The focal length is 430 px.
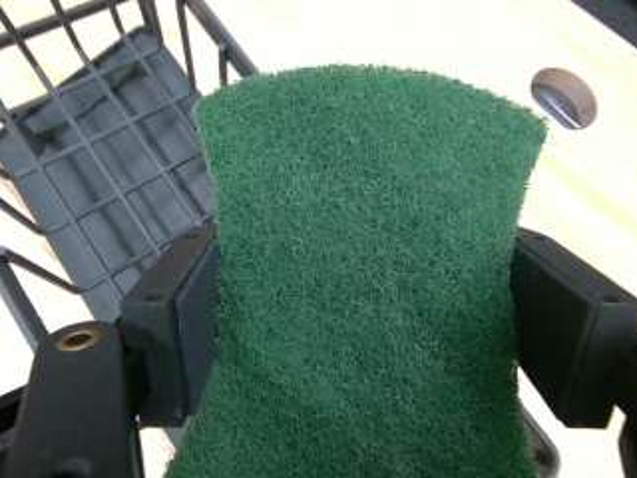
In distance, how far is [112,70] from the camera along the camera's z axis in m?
0.19

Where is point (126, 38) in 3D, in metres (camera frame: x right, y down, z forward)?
(-0.086, -0.090, 0.195)

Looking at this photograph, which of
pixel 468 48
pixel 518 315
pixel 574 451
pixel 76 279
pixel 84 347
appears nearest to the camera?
pixel 84 347

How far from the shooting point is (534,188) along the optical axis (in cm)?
26.2

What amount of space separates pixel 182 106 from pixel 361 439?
170mm

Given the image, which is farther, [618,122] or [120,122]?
[618,122]

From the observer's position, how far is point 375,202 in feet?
0.26

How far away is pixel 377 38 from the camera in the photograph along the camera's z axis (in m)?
0.28

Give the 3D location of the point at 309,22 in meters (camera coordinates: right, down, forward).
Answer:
(-0.006, -0.137, 0.274)

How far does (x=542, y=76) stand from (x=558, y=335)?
28.8 centimetres

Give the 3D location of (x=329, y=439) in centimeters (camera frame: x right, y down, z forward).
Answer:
(0.2, 3.5, 7.5)

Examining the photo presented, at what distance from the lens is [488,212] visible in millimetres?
81

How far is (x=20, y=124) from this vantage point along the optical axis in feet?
0.60

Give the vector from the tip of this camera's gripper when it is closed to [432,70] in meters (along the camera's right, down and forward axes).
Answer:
(0.064, -0.115, 0.166)

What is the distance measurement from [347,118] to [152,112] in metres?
0.14

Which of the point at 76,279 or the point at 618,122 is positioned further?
the point at 618,122

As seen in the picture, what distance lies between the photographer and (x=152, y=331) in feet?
0.22

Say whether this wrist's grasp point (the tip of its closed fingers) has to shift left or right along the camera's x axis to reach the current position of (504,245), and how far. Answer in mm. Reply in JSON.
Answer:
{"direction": "right", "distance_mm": 25}

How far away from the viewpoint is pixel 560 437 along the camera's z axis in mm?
217

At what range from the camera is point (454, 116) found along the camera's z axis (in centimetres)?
8.1

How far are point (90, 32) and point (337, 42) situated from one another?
0.474 feet

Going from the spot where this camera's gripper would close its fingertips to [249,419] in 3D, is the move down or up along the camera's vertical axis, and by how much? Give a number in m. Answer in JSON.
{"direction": "down", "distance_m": 0.026}

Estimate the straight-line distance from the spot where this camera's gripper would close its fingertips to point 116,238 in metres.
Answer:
0.13

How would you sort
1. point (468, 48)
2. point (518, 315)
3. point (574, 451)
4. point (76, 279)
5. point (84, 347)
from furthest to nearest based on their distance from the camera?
point (468, 48) > point (574, 451) > point (76, 279) > point (518, 315) > point (84, 347)

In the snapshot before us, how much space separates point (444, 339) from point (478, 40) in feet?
0.91

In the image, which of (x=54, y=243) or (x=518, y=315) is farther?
(x=54, y=243)

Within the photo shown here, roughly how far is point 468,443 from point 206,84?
231mm
